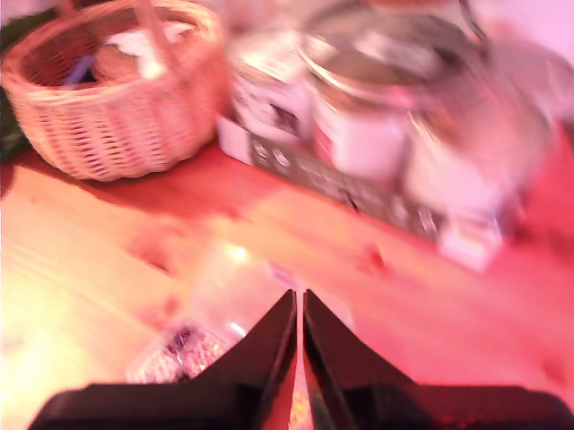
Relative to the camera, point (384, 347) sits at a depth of 32.5 centimeters.
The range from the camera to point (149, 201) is 43.3 centimeters.
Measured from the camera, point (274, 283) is 36.5 centimeters away.
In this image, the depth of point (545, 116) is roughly 32.0 centimeters.
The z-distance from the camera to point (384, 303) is 35.0 centimeters.
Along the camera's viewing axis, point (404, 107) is 33.8 centimeters out.
